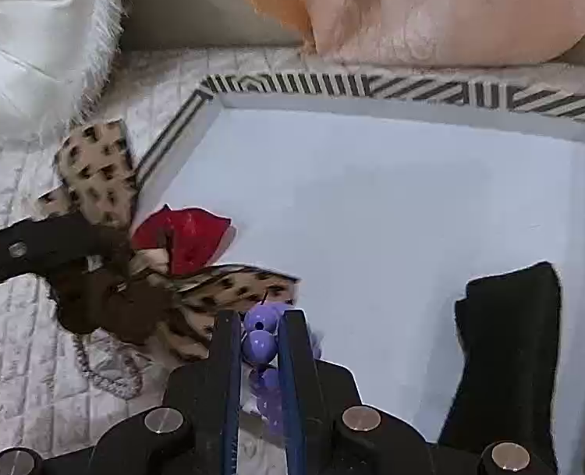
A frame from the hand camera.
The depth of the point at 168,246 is 0.307 meters.
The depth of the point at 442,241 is 0.265 meters.
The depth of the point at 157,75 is 0.524 meters.
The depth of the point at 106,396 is 0.278 meters.
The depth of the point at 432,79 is 0.291 meters.
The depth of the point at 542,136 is 0.278 meters.
